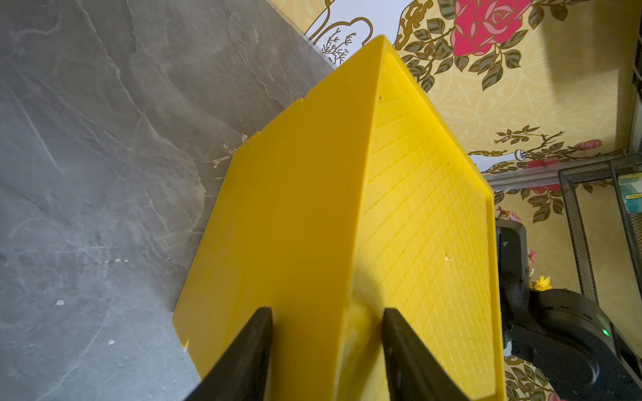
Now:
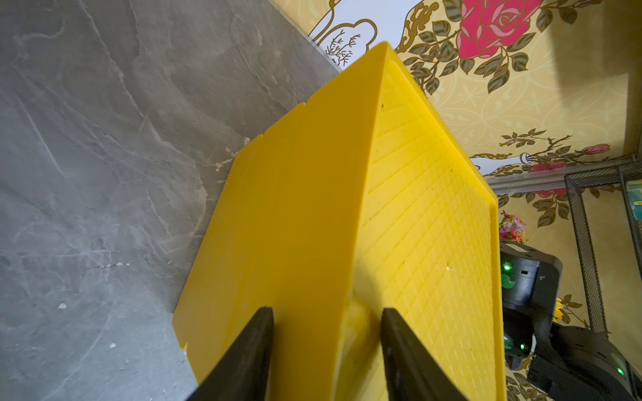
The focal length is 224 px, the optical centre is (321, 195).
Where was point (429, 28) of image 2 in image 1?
[424, 26]
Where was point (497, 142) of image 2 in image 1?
[492, 139]
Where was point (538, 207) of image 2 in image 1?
[533, 202]
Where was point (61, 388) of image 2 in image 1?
[59, 386]
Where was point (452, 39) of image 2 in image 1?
[447, 37]
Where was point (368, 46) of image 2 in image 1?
[364, 44]
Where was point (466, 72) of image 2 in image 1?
[461, 70]
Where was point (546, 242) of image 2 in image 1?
[541, 238]
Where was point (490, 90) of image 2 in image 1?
[484, 87]
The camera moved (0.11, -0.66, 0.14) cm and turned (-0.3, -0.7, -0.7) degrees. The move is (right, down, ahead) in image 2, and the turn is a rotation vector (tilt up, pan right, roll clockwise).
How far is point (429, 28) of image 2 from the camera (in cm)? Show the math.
Match in image 1: (424, 26)
Lens distortion: small, but non-square pixels can throw off triangulation
Depth by eye: about 36.3 cm
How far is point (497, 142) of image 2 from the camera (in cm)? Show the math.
Match in image 1: (492, 139)
Lens distortion: small
Corrected for the turn = (492, 139) rotated by (0.3, 0.7, 0.7) degrees = (497, 139)
Parallax in y = 139 - 142 = -3 px, too small to triangulate
Depth by eye: about 57.1 cm
